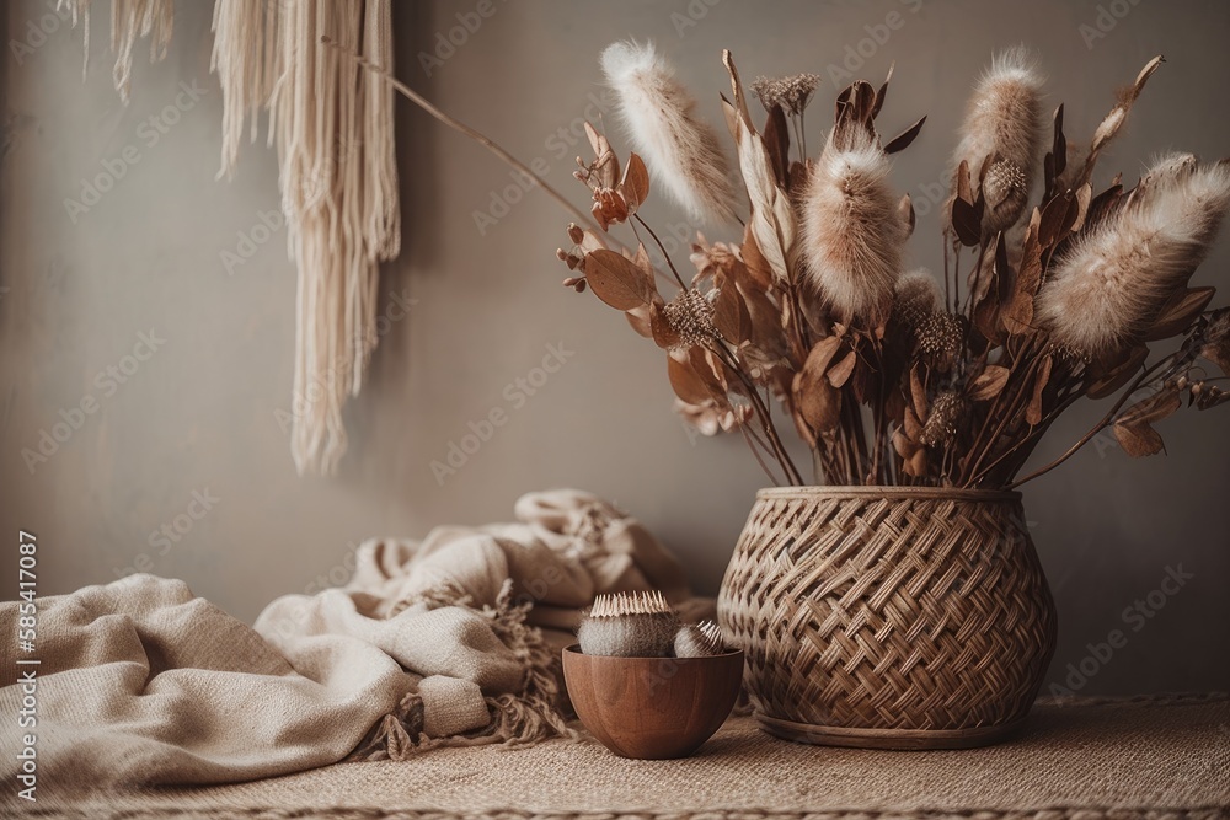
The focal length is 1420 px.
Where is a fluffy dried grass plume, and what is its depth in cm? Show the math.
Pixel: (851, 228)
Edge pixels: (849, 134), (856, 316)
Apparent span = √((856 - 849)² + (316 - 134)²) = 182 px
Physical span ≈ 11.3 cm
Depth = focal length × physical span / apparent span = 1420 × 11.3 / 182 = 88.2 cm
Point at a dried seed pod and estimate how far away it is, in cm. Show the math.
Pixel: (629, 626)
Edge pixels: (577, 631), (678, 622)
Apparent span = √((678 - 577)² + (631 - 622)²) = 101 px
Physical span ≈ 6.4 cm
Depth = focal length × physical span / apparent span = 1420 × 6.4 / 101 = 90.0 cm
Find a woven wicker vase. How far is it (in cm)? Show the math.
Pixel: (888, 615)
Edge pixels: (721, 595), (1053, 634)
Apparent span = √((1053 - 721)² + (634 - 595)²) = 334 px
Physical span ≈ 21.7 cm
Depth = focal length × physical span / apparent span = 1420 × 21.7 / 334 = 92.3 cm
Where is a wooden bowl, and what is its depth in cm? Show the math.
Pixel: (652, 700)
Edge pixels: (568, 696), (733, 701)
Apparent span = √((733 - 568)² + (701 - 696)²) = 165 px
Physical span ≈ 10.2 cm
Depth = focal length × physical span / apparent span = 1420 × 10.2 / 165 = 87.8 cm
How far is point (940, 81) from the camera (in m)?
1.225
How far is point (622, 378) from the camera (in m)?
1.273
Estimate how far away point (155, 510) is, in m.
1.292
